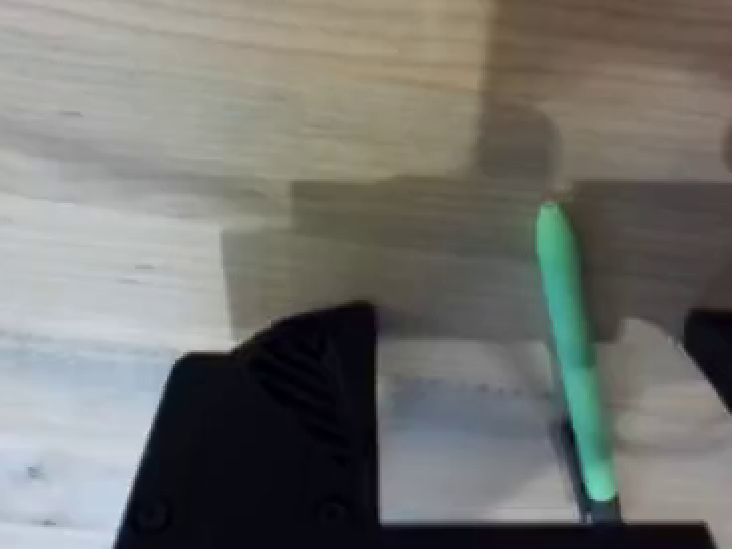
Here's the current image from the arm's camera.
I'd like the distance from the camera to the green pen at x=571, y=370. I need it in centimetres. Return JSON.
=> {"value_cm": 21.0}
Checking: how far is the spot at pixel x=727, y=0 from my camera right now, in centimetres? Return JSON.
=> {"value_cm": 15.7}
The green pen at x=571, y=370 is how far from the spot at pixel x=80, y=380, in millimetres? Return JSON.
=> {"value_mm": 148}
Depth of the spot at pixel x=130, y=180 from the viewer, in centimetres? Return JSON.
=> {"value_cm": 18.4}
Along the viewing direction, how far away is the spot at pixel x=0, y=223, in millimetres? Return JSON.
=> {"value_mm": 192}
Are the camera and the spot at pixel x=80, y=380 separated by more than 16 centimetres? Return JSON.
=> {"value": true}
